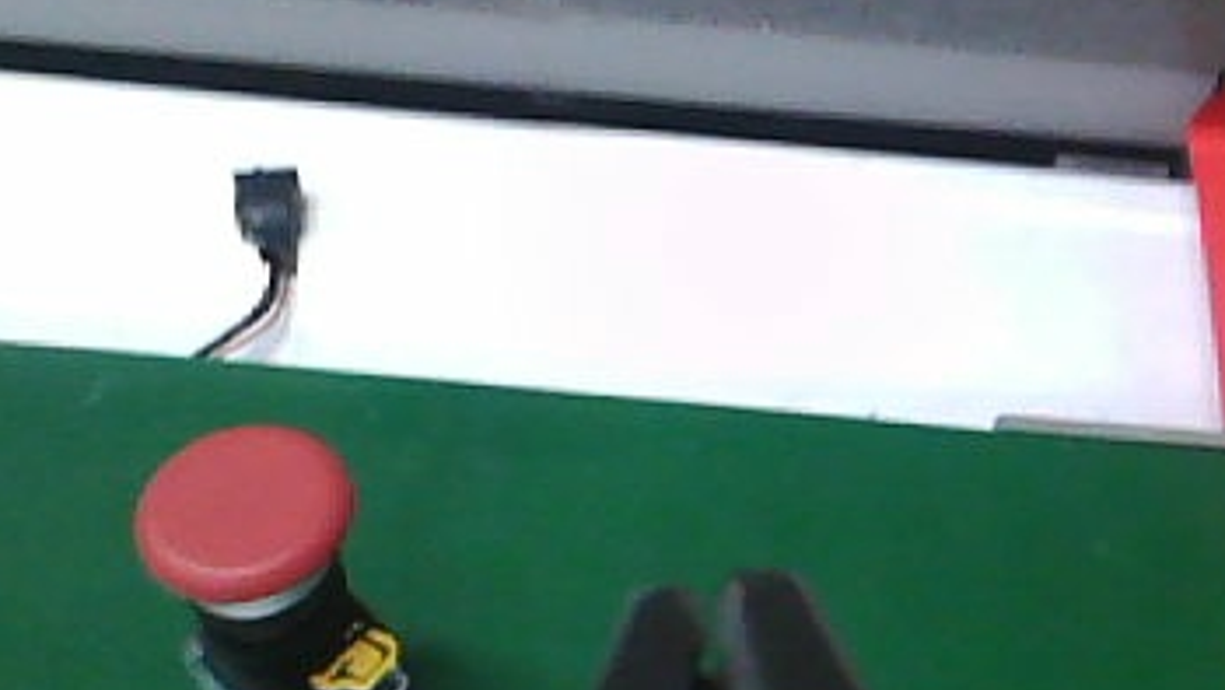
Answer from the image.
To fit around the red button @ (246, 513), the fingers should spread 3.8 cm.
